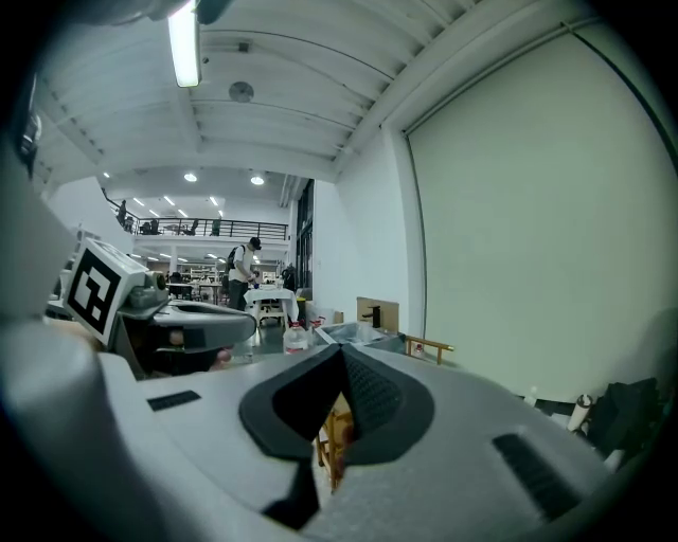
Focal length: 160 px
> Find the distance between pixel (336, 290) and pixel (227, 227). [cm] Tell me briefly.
Pixel (336, 290) and pixel (227, 227) are 619.9 cm apart.
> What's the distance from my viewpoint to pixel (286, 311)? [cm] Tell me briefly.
The estimated depth of pixel (286, 311) from the camera is 209.8 cm.
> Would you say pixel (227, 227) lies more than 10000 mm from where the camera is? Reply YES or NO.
NO
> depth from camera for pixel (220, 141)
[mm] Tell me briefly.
Relative to the camera, pixel (220, 141) sits at a depth of 1459 mm.
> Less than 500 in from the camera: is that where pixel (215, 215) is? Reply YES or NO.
YES
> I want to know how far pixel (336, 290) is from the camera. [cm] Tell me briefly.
The depth of pixel (336, 290) is 217.4 cm.
